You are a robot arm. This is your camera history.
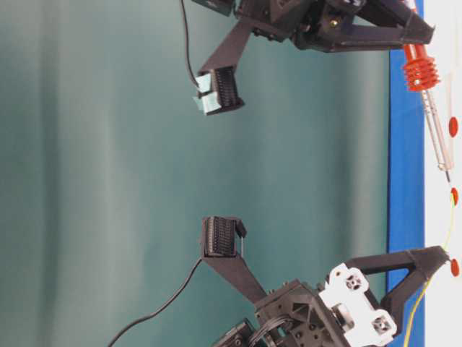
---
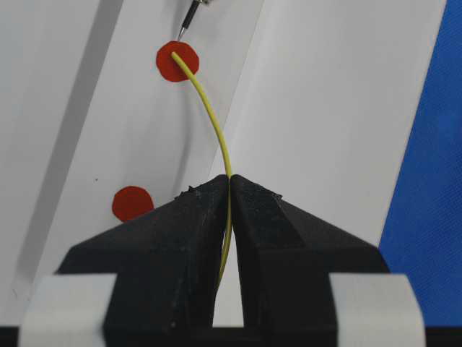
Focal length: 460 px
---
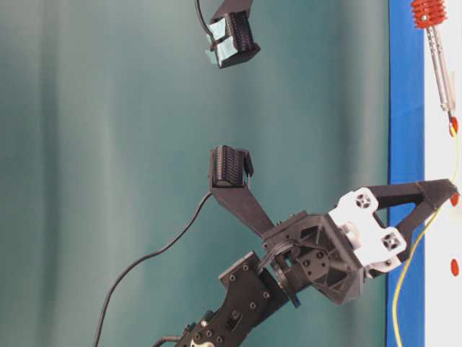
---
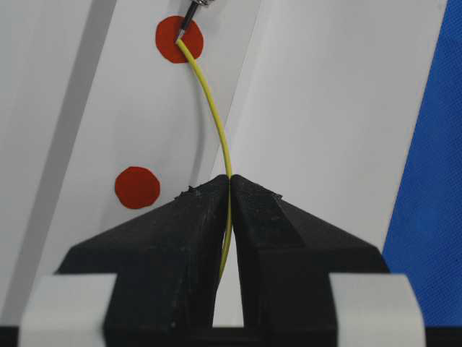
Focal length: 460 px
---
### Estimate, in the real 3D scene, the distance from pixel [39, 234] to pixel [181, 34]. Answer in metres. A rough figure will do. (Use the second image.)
around 0.10 m

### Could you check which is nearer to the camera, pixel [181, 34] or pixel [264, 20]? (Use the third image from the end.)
pixel [181, 34]

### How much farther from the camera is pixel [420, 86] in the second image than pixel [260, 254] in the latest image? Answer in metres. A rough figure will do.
0.14 m

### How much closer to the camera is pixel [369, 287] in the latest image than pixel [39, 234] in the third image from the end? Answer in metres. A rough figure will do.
0.13 m

